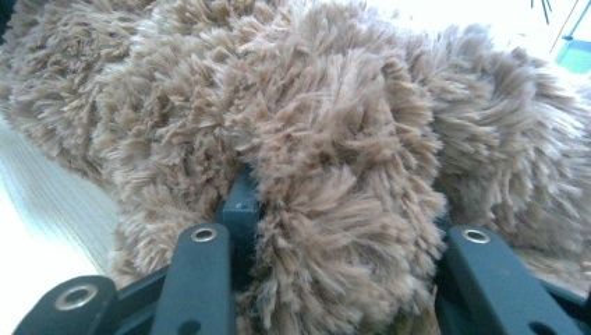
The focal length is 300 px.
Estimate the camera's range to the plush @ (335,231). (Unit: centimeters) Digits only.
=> 6.8
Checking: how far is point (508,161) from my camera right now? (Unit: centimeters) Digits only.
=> 7.9
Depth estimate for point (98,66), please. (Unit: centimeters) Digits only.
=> 11.4
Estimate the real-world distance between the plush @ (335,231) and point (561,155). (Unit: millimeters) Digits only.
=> 68
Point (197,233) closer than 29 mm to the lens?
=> No.
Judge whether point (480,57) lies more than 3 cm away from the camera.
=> Yes.
